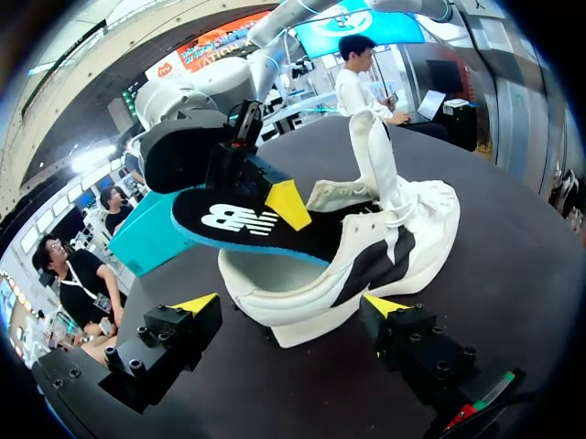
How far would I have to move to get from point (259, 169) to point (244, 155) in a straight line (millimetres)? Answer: 26 mm
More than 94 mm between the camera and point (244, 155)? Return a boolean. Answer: True
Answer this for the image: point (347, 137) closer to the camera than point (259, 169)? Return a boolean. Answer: False
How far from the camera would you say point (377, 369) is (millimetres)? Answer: 129 mm
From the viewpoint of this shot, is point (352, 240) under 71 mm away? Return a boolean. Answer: False
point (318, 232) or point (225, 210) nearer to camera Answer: Point (225, 210)
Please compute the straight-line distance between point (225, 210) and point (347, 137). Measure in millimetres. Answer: 572 mm
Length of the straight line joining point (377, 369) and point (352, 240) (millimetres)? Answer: 128 mm
